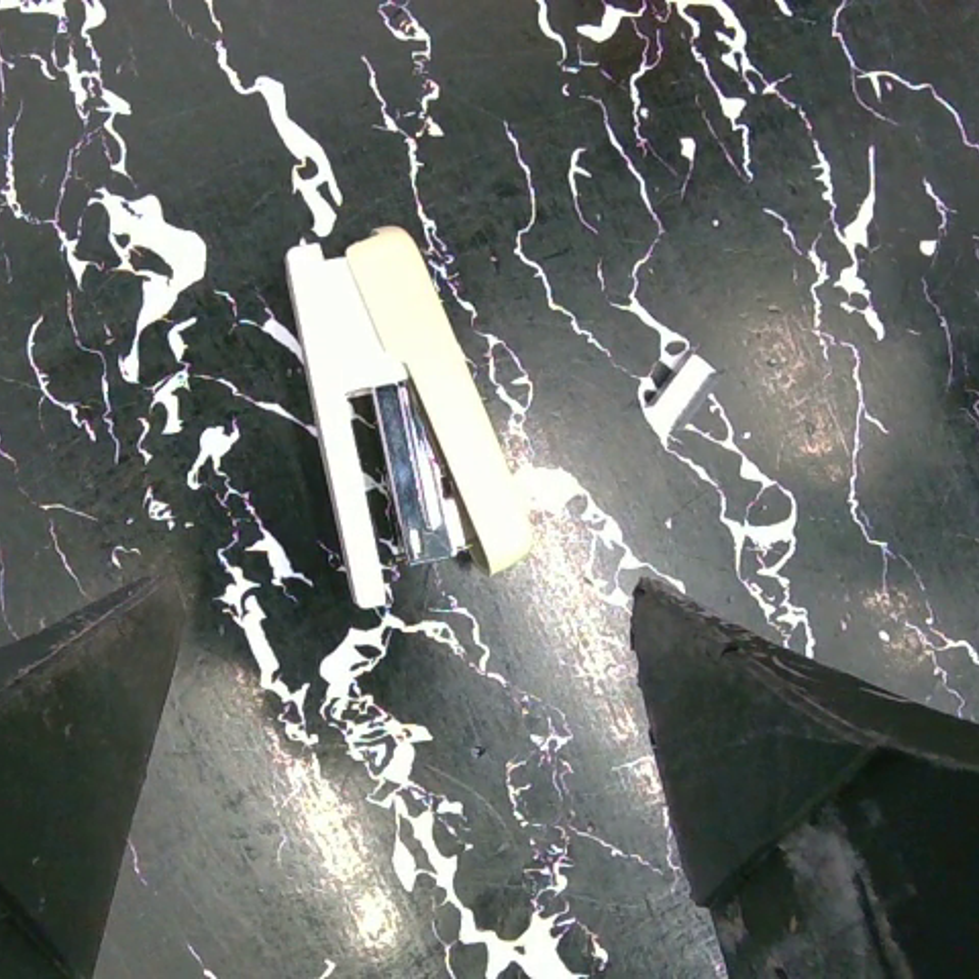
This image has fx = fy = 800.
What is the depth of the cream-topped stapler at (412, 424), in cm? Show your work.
Real span ≈ 9.3 cm
Opposite edges: (373, 234), (441, 558)
Span in pixels = sqrt((441 - 373)^2 + (558 - 234)^2) = 331 px
Distance = focal length * real span / span in pixels = 800 * 9.3 / 331 = 22.5 cm
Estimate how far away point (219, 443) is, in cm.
24.4
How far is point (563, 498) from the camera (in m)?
0.26
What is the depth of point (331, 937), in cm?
24.8
